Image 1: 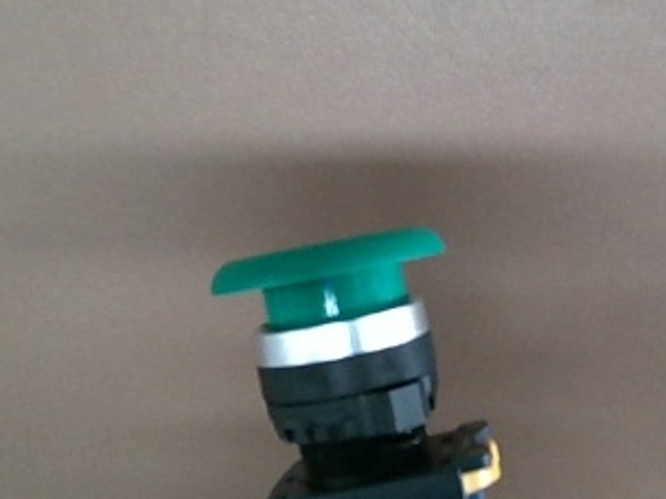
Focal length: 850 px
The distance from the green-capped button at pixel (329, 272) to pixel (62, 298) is 142 mm.
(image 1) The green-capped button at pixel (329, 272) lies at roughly 139 mm from the camera.
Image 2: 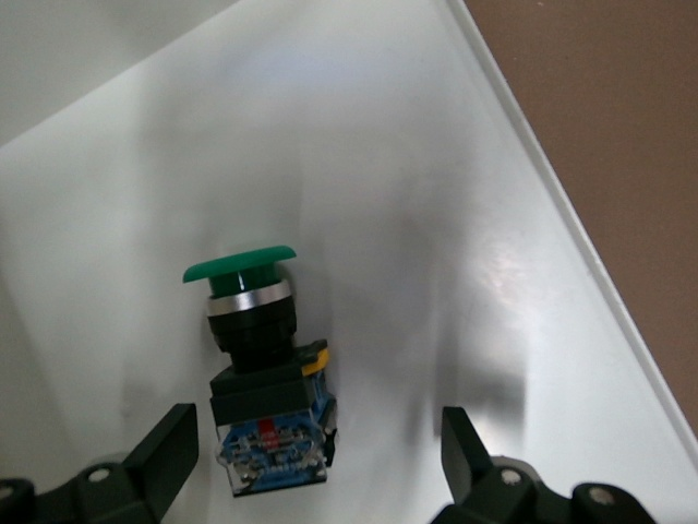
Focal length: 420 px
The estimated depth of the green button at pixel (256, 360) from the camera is 142 mm.
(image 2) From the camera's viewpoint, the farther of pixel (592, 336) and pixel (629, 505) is pixel (592, 336).
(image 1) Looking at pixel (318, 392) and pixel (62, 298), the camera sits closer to pixel (318, 392).
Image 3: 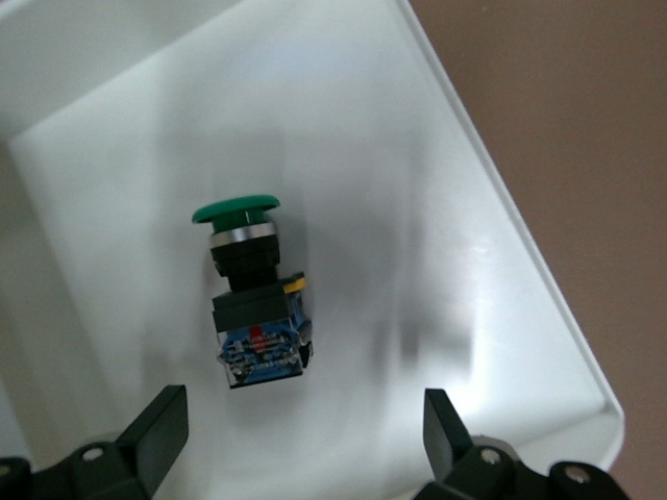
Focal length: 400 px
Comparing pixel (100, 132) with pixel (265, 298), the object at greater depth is pixel (100, 132).
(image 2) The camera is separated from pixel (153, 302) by 176 mm.
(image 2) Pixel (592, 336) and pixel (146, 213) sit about 183 mm from each other.
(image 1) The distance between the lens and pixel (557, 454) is 250 mm.
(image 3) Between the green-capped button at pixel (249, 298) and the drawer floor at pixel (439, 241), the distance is 92 mm.
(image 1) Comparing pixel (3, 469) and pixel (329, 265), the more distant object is pixel (3, 469).
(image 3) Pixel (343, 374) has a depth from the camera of 198 mm.
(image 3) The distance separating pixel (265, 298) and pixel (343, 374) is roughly 60 mm.
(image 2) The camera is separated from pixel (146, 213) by 176 mm.
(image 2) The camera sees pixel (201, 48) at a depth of 173 mm.
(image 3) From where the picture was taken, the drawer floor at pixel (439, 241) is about 192 mm away.
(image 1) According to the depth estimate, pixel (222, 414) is 259 mm from the camera.
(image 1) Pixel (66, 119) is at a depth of 247 mm.
